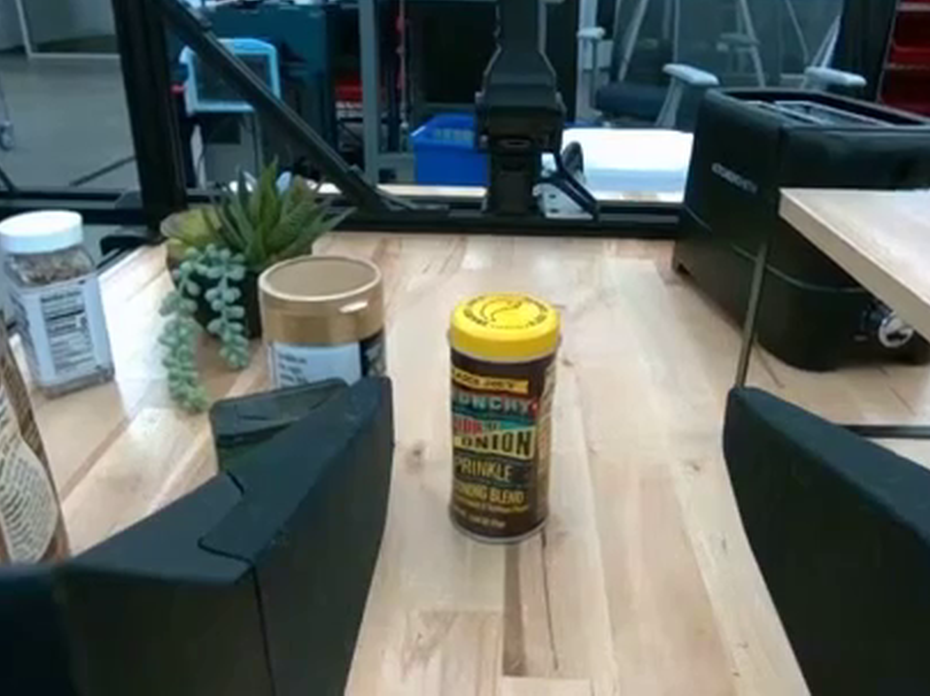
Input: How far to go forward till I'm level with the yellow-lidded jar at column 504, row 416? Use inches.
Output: 7.4 inches.
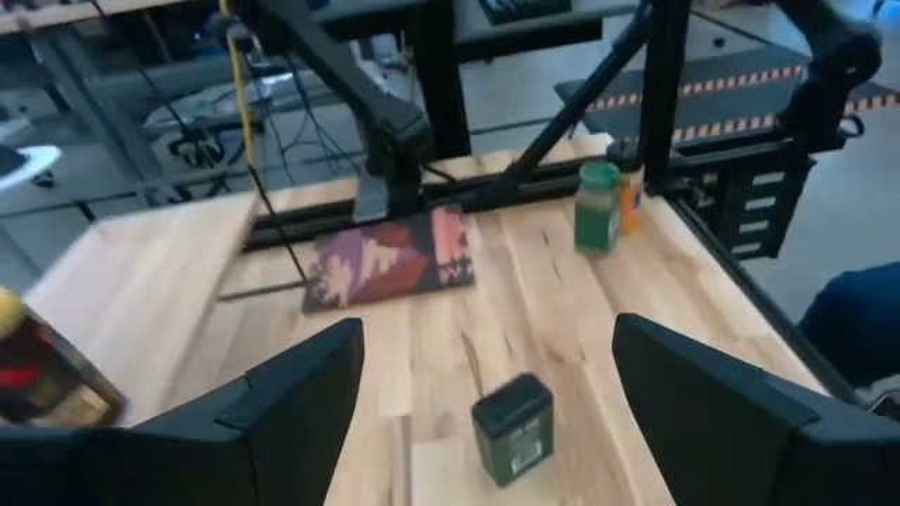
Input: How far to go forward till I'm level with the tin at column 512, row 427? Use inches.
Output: 6.5 inches.
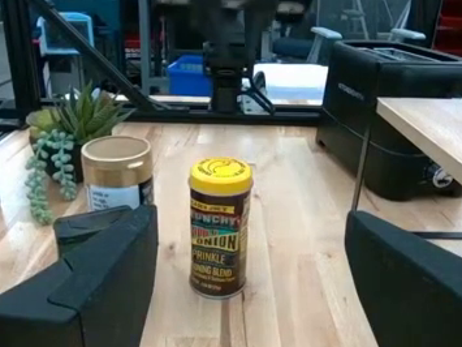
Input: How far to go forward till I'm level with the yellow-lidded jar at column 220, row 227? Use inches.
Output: 7.4 inches.
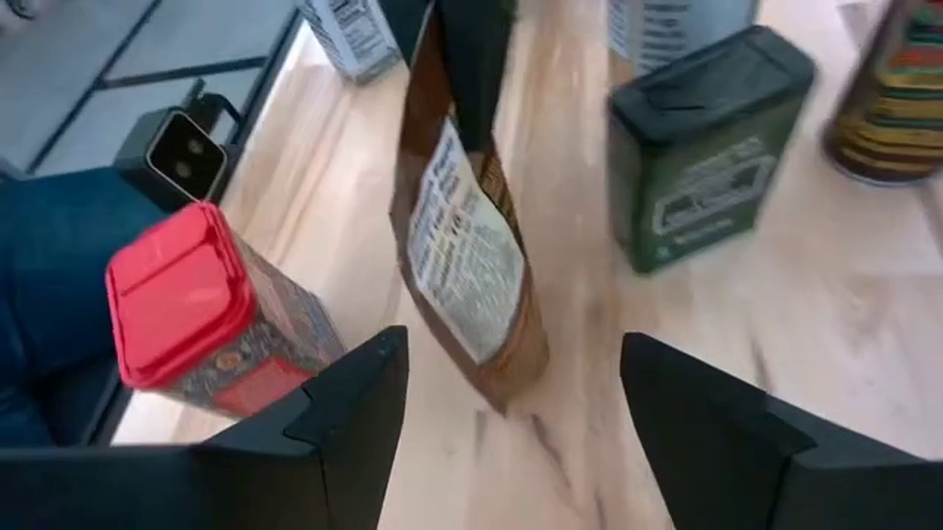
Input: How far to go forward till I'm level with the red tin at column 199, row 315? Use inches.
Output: 1.6 inches.
